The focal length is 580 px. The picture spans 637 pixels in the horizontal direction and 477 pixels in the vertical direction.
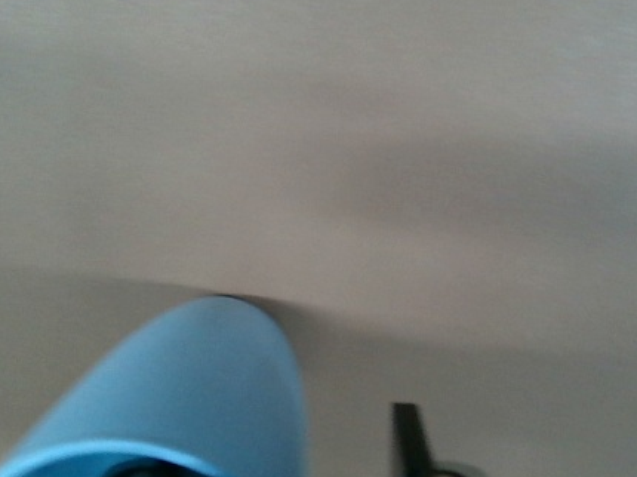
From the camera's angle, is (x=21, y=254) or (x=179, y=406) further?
(x=21, y=254)

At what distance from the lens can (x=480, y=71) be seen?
192 millimetres

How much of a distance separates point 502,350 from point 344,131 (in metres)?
0.106

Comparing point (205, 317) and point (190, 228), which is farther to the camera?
point (190, 228)

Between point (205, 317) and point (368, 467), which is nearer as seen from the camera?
point (205, 317)

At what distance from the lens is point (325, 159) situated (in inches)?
8.01

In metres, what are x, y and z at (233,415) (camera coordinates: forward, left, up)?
(0.136, 0.020, -0.041)

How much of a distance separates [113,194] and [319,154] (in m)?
0.076

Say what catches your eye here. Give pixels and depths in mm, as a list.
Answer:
- cup (203, 387): 143 mm

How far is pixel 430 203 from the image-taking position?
207mm

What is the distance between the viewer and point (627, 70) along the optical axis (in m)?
0.190

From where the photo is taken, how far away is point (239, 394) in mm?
146

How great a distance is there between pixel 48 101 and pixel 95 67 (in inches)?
0.83

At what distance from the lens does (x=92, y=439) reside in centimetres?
12.1

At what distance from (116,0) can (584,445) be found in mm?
247

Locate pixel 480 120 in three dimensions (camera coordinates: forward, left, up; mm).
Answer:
(197, -57, 41)

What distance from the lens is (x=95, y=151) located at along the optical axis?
0.674 ft

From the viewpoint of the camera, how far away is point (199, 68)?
0.196 metres
